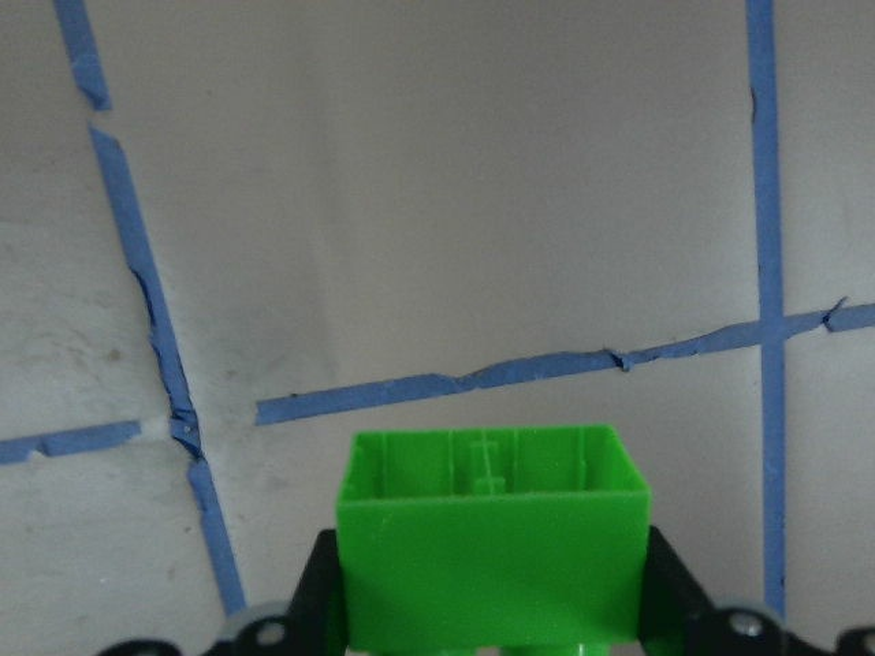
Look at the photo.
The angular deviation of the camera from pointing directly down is 15°.
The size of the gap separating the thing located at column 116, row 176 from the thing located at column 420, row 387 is 0.9 inches.
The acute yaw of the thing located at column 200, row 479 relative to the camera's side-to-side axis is 81°.
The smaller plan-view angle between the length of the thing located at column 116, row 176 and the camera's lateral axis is 81°.
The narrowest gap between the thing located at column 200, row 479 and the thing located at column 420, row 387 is 1.1 inches.
